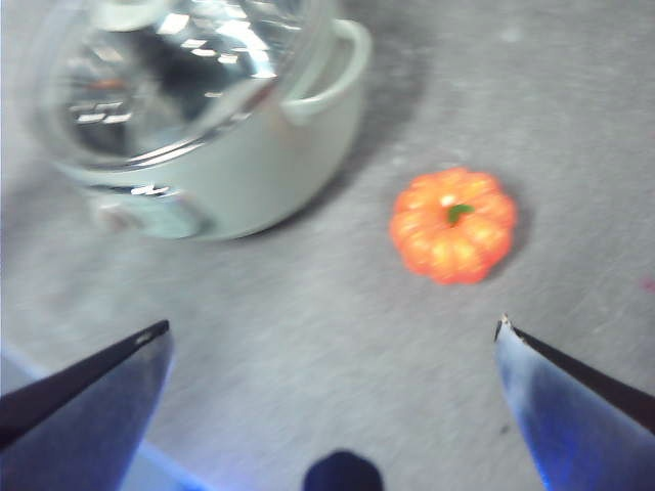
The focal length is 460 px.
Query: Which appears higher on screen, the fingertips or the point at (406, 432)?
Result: the fingertips
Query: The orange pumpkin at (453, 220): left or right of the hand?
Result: right
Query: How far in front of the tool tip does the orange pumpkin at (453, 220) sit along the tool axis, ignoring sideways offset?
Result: 17.5 cm
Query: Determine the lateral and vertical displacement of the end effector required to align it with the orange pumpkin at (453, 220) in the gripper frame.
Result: right by 7.9 cm; down by 2.3 cm
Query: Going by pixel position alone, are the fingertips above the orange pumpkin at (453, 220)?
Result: no
